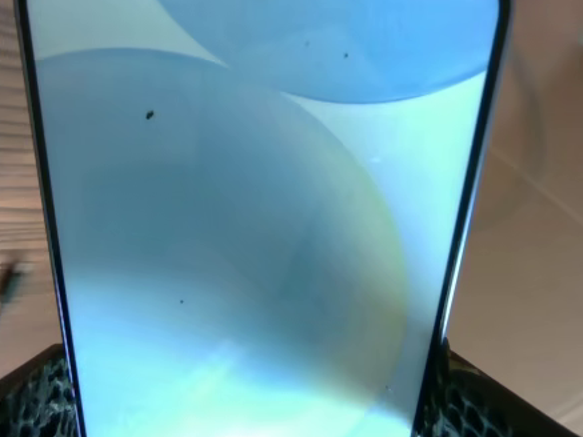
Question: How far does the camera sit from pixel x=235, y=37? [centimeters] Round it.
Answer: 6

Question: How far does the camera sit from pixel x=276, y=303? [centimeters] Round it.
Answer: 8

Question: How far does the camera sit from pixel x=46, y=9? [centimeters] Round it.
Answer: 6

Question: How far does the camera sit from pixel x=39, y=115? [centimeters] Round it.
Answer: 7

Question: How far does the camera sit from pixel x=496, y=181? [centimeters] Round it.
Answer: 81

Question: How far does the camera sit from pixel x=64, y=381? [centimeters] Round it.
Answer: 8

